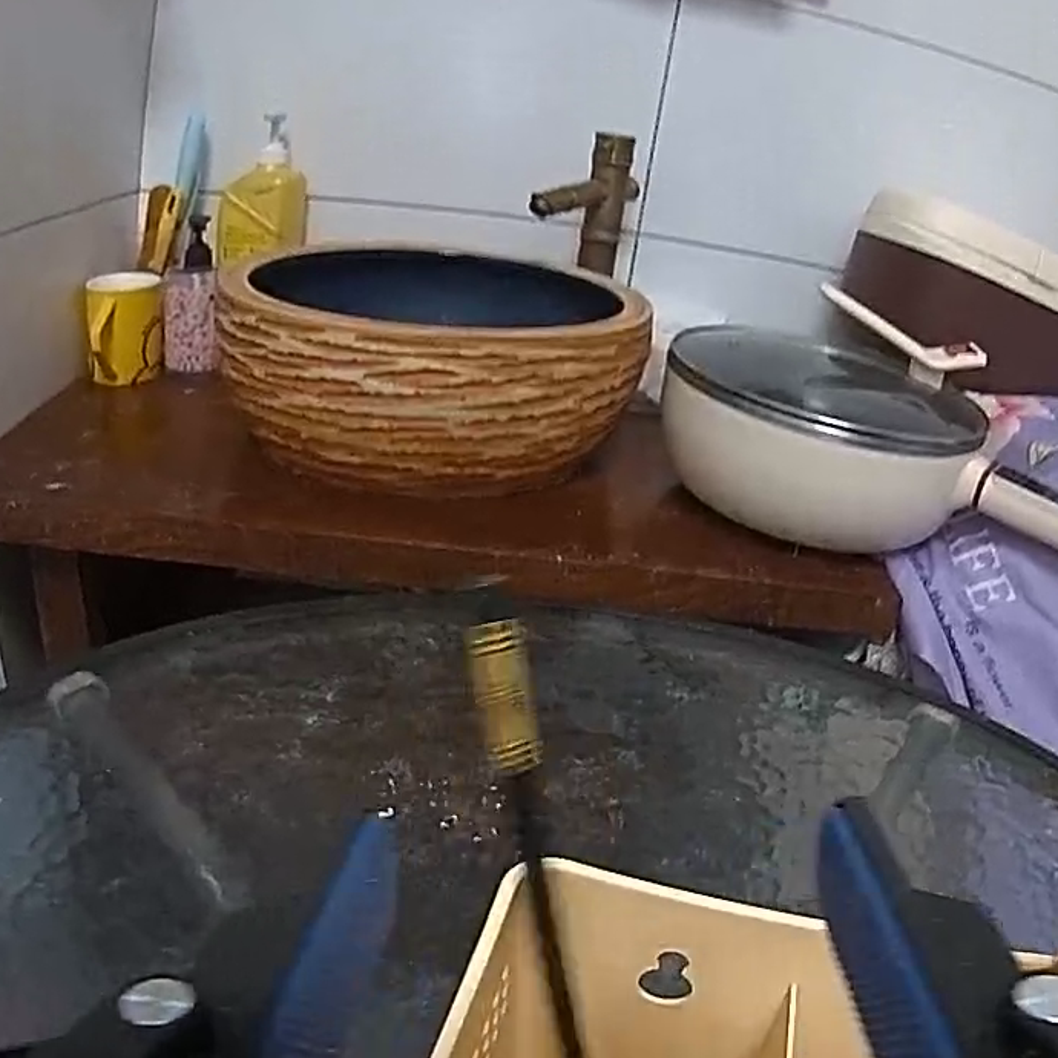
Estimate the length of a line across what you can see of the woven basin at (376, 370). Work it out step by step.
True size ≈ 33.7 cm
Edges: (221, 354), (633, 389)
Size in pixels = √((633 − 221)² + (389 − 354)²) = 413 px
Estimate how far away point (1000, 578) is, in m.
0.737
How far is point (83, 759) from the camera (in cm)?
41.7
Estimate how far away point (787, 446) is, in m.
0.690
